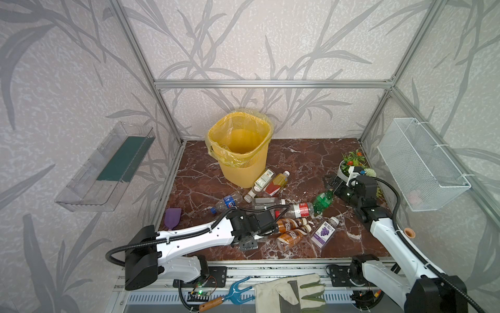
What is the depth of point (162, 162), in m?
1.079
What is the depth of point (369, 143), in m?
1.202
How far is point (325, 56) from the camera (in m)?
0.880
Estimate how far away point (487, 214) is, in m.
0.555
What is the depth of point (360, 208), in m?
0.638
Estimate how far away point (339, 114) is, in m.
1.140
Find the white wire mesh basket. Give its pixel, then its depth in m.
(429, 176), 0.633 m
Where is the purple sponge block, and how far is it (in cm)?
(172, 215), 91.2 cm
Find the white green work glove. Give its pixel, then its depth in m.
(295, 293), 0.707 m
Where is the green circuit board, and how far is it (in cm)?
(205, 295), 71.5 cm
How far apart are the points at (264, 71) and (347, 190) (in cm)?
65.8
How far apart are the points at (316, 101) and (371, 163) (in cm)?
51.1
